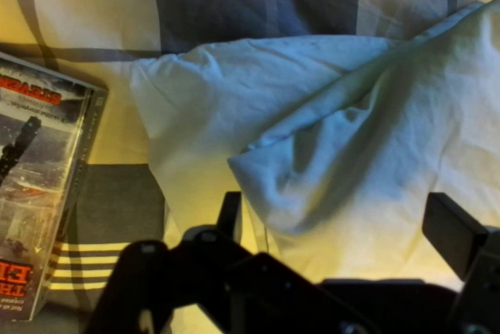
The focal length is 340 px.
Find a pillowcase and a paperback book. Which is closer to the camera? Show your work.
Pillowcase: at (467, 138), depth ≈ 19.0 cm
Paperback book: at (24, 186), depth ≈ 22.1 cm
Depths: 19.0 < 22.1
Closer: pillowcase
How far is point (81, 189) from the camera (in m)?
0.25
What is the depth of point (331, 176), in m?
0.18
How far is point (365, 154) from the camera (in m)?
0.18
